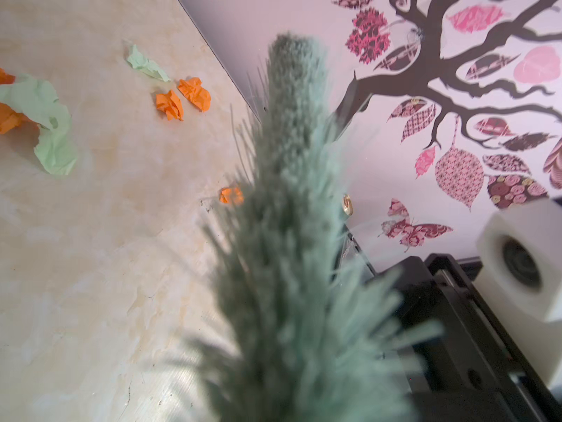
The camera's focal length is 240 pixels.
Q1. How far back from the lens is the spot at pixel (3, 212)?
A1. 0.218 meters

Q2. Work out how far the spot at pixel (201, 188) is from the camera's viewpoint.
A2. 0.384 meters

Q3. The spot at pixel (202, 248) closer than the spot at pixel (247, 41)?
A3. yes

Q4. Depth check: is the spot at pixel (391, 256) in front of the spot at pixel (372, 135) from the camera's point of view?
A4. no

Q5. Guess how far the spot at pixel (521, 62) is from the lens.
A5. 0.397 meters

